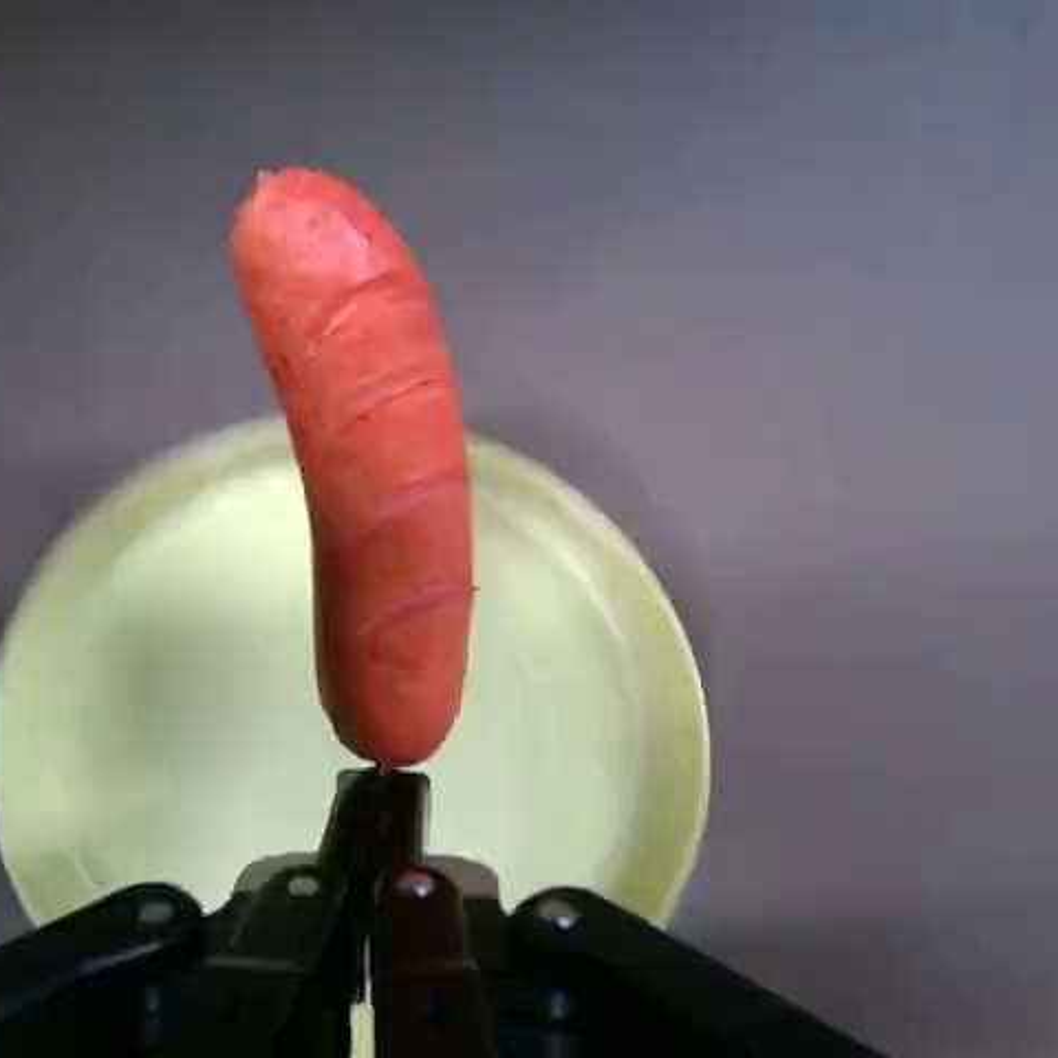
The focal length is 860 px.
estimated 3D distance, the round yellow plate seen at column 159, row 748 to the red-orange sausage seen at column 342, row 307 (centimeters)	15.7
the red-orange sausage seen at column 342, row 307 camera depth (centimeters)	11.6
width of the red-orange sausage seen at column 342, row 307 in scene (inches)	1.0
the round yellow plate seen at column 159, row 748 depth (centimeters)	23.0
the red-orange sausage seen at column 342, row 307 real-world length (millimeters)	86
